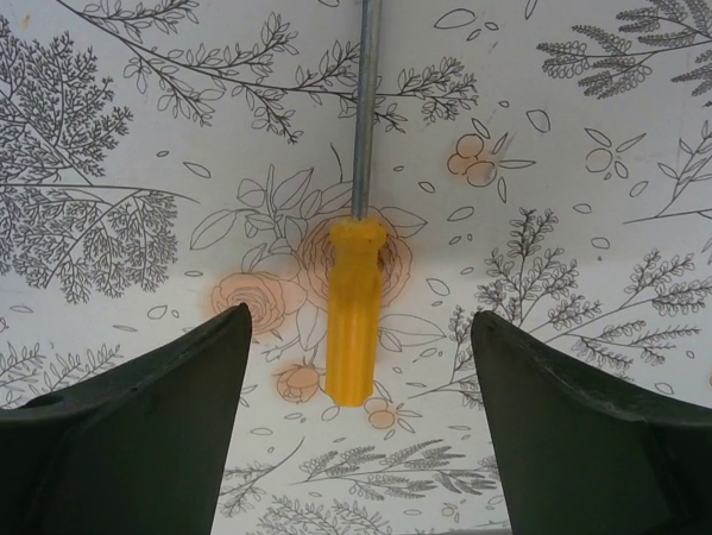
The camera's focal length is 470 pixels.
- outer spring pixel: not in the image
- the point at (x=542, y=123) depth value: 14 cm
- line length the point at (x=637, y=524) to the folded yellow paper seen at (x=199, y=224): can't see any folded yellow paper
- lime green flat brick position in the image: not visible
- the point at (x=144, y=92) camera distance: 14 cm
